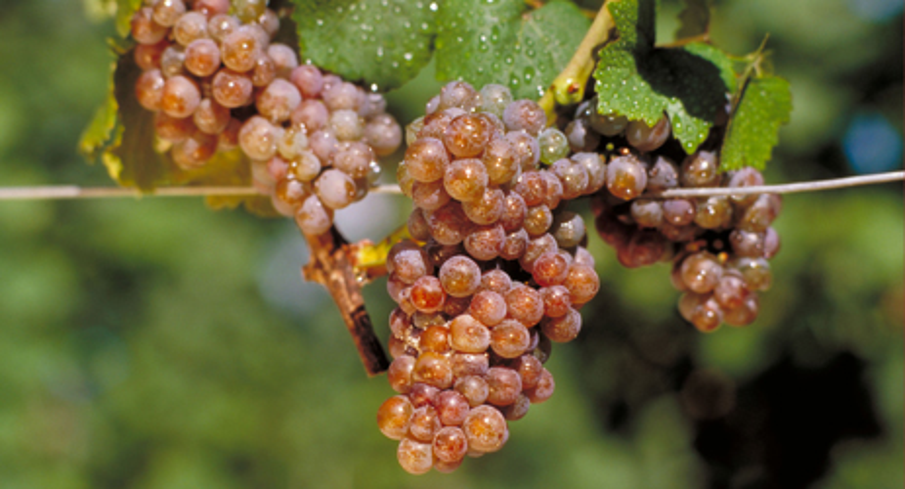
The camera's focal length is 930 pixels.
Q: How far do you reckon the green grape leaf at (141, 153) is from the grape stem at (344, 294)?
a: 17.6 centimetres
b: 9.7 centimetres
A: b
Q: How far off is the green grape leaf at (141, 153) from whoever took this picture?
a: 34.1 centimetres
b: 143.7 centimetres
c: 294.9 centimetres
d: 70.0 centimetres
A: a
